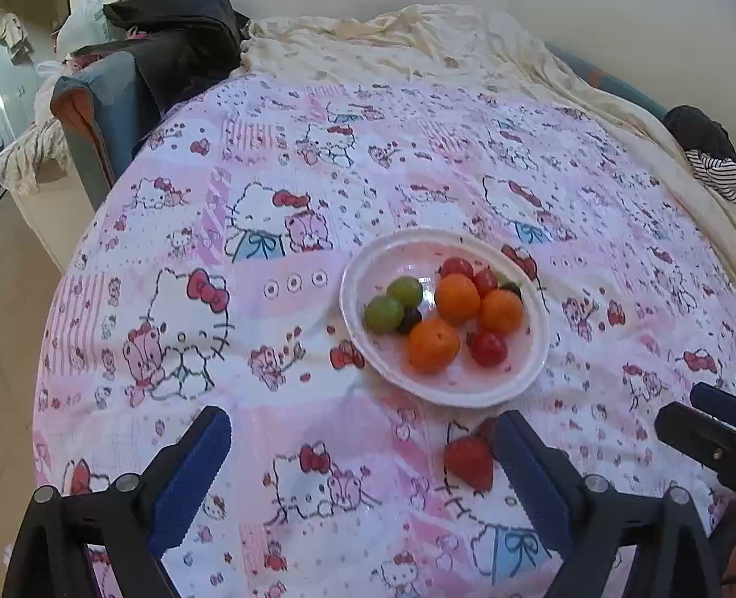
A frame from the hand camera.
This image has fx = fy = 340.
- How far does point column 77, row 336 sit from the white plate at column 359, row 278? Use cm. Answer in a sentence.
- That's roughly 27.5 cm.
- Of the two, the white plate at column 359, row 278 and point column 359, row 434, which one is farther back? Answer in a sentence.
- That's the white plate at column 359, row 278.
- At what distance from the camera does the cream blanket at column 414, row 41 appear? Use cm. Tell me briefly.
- Around 104.2 cm.
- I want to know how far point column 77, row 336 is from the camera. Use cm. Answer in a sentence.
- Its depth is about 22.3 cm.
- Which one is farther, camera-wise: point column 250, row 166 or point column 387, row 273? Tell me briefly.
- Point column 250, row 166, I'd say.
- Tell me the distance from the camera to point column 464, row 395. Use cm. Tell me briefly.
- About 24.7 cm from the camera.
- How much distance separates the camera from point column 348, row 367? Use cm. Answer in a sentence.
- I'd say 25.6 cm.
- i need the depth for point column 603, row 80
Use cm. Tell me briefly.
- Roughly 82.4 cm.
